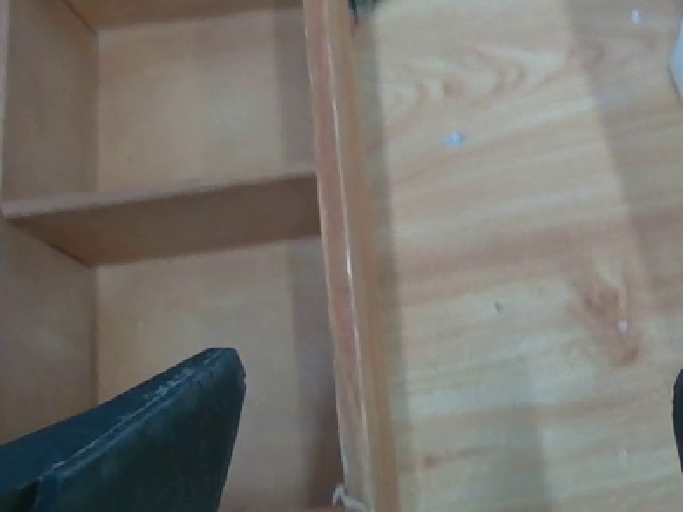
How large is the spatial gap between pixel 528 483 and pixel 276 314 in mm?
88

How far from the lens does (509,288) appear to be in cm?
22.9

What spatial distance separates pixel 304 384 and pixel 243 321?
0.089 ft

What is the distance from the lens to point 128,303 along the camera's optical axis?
0.782 ft

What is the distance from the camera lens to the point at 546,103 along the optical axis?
0.833 ft

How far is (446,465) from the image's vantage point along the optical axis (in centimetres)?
21.0

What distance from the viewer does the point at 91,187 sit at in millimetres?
250

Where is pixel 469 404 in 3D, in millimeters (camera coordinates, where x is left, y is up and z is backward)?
(-38, -44, -216)

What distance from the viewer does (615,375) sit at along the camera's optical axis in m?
0.210

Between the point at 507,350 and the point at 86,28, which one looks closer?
the point at 507,350

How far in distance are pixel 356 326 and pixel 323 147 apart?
0.154ft

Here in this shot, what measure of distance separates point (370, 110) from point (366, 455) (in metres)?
0.138

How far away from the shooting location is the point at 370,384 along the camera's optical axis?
18.0 centimetres

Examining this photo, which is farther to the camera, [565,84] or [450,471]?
[565,84]

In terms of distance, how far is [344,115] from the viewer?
20.4 centimetres

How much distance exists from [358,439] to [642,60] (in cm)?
17.3

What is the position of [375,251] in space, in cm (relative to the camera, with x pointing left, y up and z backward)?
(-1.1, 0.1, -24.0)

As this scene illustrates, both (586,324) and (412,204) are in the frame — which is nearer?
(586,324)

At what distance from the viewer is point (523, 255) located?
0.762 ft

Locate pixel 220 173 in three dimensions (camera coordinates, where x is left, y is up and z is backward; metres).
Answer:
(0.037, 0.026, -0.248)

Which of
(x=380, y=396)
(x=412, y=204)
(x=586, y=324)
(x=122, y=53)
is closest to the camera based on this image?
(x=380, y=396)

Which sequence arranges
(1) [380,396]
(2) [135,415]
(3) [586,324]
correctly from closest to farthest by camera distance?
1. (2) [135,415]
2. (1) [380,396]
3. (3) [586,324]

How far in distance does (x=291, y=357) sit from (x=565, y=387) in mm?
80
